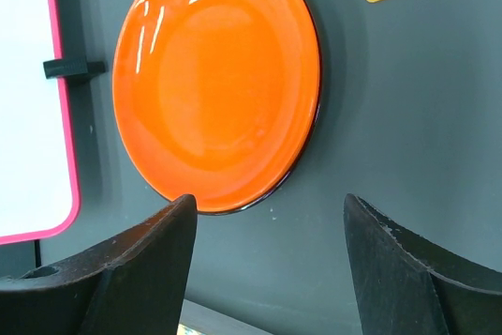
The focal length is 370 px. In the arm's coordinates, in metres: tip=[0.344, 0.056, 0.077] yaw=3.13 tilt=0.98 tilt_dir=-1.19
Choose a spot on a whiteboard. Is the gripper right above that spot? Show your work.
Whiteboard: pixel (28, 175)
Spot straight below the gripper: (327, 188)
Error right in the picture ~ -0.219 m
Error up in the picture ~ 0.001 m
Picture right, in the arm's axes = (cos(yaw), sin(yaw)) = (cos(3.13), sin(3.13)) = (-1.000, 0.012)
Picture up, in the arm's axes = (-sin(yaw), cos(yaw)) = (-0.012, -1.000)
Move = error right * picture right + error up * picture up = -0.219 * (-1.000, 0.012) + 0.001 * (-0.012, -1.000) = (0.219, -0.004) m
New position = tip + move = (0.344, 0.056) + (0.219, -0.004) = (0.563, 0.052) m
Length of the move = sqrt(0.219**2 + (-0.004)**2) = 0.219 m
Lined up (within 0.02 m)? 0.219 >= 0.02, so no
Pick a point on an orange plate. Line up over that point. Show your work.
Orange plate: pixel (217, 69)
Spot straight below the gripper: (327, 188)
Error right in the picture ~ -0.065 m
Error up in the picture ~ 0.069 m
Picture right, in the arm's axes = (cos(yaw), sin(yaw)) = (cos(3.13), sin(3.13)) = (-1.000, 0.012)
Picture up, in the arm's axes = (-sin(yaw), cos(yaw)) = (-0.012, -1.000)
Move = error right * picture right + error up * picture up = -0.065 * (-1.000, 0.012) + 0.069 * (-0.012, -1.000) = (0.064, -0.070) m
New position = tip + move = (0.344, 0.056) + (0.064, -0.070) = (0.408, -0.014) m
Length of the move = sqrt(0.064**2 + (-0.070)**2) = 0.095 m
Lined up to begin with (within 0.02 m)? 0.095 >= 0.02, so no
